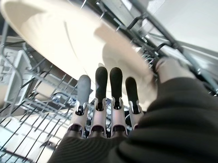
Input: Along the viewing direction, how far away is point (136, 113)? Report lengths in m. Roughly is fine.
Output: It's about 0.10 meters away.
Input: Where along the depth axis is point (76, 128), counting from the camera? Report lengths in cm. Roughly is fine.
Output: Somewhere near 9 centimeters.
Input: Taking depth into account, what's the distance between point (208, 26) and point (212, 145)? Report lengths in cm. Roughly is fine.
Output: ~24 centimeters
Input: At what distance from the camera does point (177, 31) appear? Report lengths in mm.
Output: Estimated at 251 millimeters.
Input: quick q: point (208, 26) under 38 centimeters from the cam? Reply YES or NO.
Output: YES
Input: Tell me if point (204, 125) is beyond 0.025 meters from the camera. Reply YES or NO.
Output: YES
